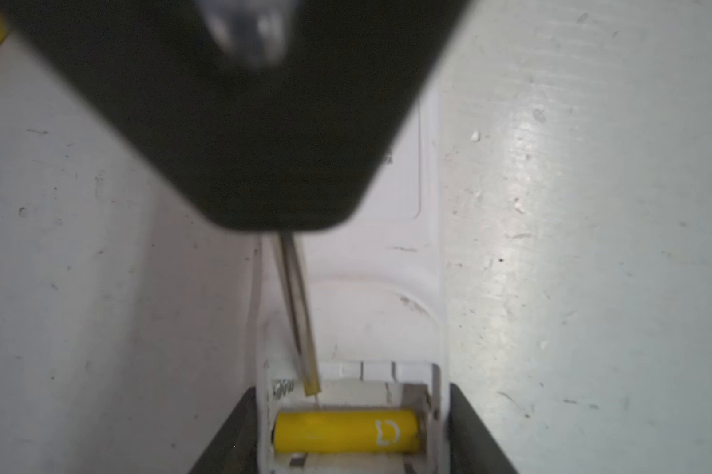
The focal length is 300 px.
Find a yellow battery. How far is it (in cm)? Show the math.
Pixel: (314, 432)
Edge pixels: (274, 432), (419, 431)
Apparent size = sqrt((419 - 274)^2 + (432 - 431)^2) = 145 px
Physical size ≈ 4.0 cm
Depth = focal length * physical size / apparent size = 300 * 4.0 / 145 = 8.3 cm
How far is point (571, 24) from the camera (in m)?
0.10
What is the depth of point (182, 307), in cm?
10.7
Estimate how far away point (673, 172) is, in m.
0.10
